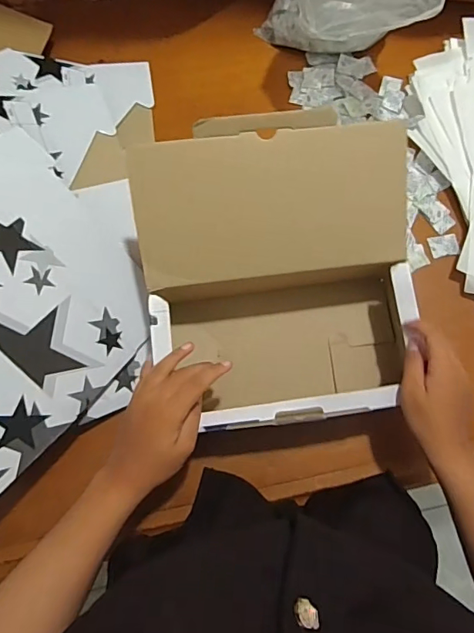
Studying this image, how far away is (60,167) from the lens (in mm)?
594

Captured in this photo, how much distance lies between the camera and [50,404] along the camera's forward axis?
19.96 inches

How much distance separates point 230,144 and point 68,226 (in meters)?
0.219

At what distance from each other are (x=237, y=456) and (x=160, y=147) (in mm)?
355

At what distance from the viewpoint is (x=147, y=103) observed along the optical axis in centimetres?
65.3

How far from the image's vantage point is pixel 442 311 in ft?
1.936

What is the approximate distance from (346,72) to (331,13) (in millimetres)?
143

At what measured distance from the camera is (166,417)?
1.454 feet

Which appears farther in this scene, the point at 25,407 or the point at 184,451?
the point at 25,407

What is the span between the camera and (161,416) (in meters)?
0.443

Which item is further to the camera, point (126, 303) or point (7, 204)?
point (126, 303)

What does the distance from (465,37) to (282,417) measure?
0.584m

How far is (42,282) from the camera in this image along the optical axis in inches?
20.34

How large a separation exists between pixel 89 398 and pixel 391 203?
384mm

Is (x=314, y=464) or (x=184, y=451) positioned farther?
(x=314, y=464)

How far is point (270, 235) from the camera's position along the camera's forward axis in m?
0.486

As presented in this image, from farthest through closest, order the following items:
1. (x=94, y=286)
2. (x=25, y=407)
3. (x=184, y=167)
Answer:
(x=94, y=286), (x=25, y=407), (x=184, y=167)

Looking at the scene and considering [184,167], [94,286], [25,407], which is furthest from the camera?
[94,286]

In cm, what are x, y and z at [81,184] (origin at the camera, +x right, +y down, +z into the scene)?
(-19.8, -17.3, 60.5)

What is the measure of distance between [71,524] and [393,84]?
26.32 inches

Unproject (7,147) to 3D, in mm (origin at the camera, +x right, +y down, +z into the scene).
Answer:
(-246, -186, 509)

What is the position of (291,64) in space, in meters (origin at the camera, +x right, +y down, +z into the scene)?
(0.082, -0.376, 0.655)

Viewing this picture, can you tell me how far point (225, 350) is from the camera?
22.77 inches
